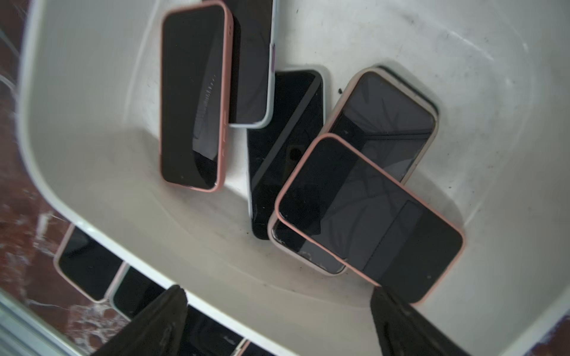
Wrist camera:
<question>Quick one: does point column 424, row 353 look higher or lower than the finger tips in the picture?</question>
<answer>Lower.</answer>
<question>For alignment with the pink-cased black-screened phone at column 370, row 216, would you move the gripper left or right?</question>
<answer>Right.</answer>
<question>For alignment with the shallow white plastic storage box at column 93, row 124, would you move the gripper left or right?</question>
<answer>Left.</answer>
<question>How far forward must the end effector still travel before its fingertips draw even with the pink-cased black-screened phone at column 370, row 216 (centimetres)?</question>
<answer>6.6 centimetres.</answer>
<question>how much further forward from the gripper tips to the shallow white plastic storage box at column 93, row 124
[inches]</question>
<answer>4.4 inches.</answer>
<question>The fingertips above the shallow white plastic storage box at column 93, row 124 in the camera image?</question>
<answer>No.</answer>
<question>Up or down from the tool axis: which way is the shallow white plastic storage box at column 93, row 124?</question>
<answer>Up.</answer>
